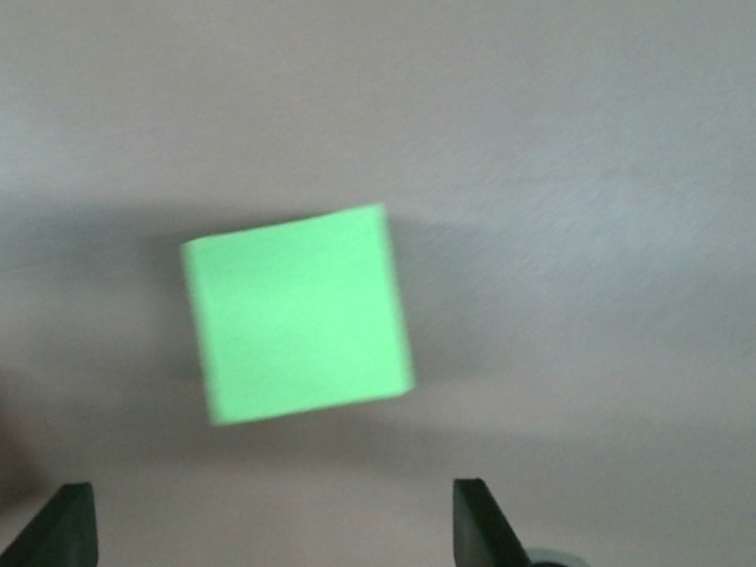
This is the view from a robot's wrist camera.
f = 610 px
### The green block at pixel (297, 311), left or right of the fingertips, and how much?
right 0.2 in

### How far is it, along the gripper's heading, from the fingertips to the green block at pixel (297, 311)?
1.1 in

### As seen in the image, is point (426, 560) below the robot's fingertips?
yes

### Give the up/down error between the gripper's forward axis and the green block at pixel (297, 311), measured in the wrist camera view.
up 1.7 in

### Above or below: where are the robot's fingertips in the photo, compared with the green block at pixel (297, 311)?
below

